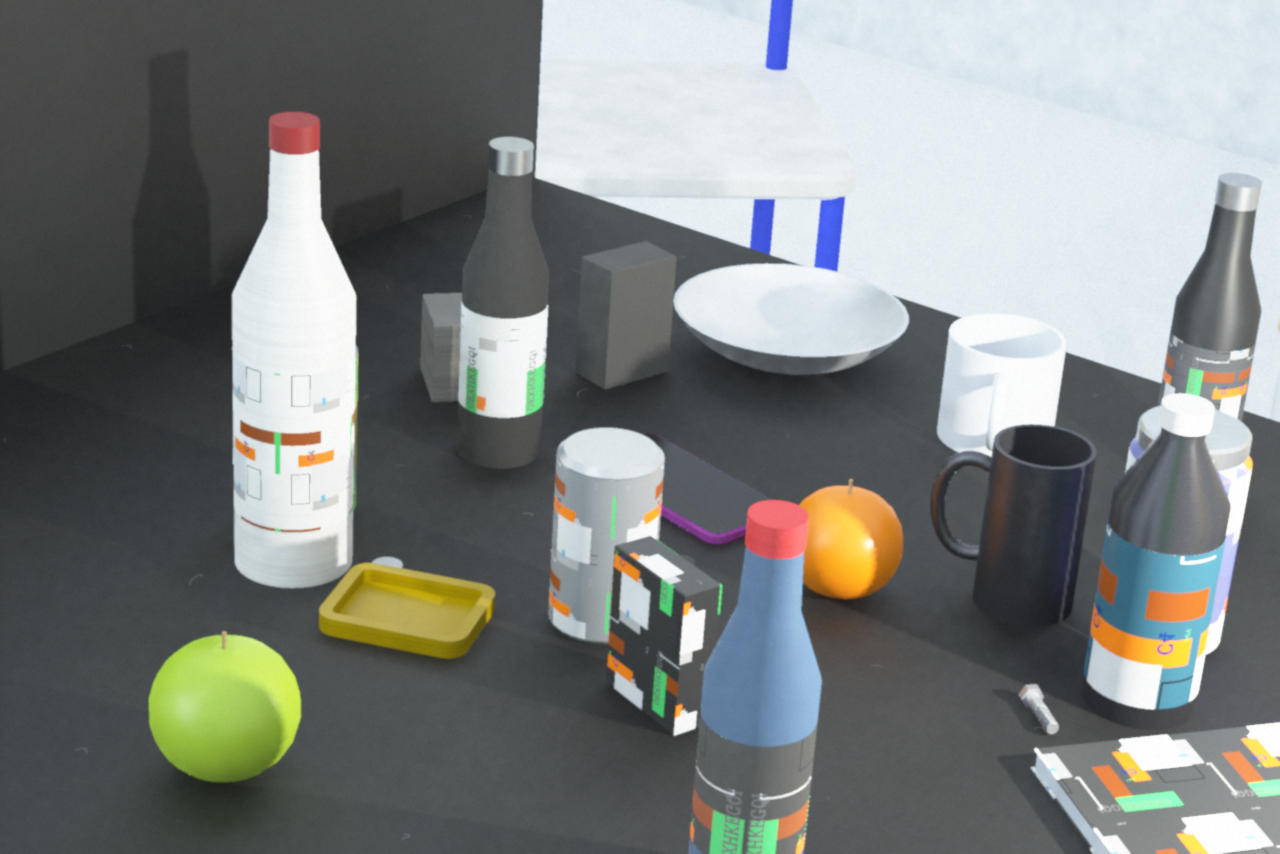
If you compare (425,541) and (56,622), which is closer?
(56,622)

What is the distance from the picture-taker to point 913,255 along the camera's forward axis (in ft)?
12.80

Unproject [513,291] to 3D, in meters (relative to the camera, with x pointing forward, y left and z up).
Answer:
(1.724, 0.087, 0.093)

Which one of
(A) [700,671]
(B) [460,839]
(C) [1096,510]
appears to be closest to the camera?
(B) [460,839]

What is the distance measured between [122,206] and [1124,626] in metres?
0.85

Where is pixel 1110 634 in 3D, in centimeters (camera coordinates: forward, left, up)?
(150.7, -28.1, -12.4)

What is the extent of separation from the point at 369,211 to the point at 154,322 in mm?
260

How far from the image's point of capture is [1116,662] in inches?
59.41

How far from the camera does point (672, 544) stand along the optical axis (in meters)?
1.70

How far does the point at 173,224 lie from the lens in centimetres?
197.3

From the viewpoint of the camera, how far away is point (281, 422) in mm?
1560

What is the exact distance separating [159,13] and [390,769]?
718mm

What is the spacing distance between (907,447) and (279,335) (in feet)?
1.74

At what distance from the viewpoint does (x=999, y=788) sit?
4.763ft

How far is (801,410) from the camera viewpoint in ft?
6.23

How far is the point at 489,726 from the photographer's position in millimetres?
1478

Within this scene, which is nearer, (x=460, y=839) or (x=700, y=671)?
(x=460, y=839)
